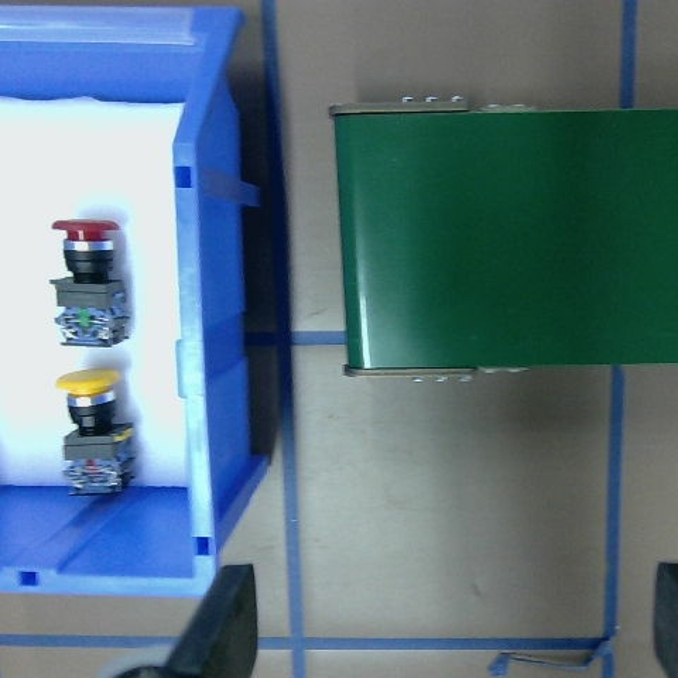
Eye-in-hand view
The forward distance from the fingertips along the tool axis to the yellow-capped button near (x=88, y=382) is 25.4 centimeters.
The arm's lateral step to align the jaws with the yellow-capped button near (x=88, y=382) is 21.8 centimeters left.
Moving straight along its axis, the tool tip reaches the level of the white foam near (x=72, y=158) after 27.6 centimeters.
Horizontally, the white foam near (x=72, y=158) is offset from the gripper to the left.
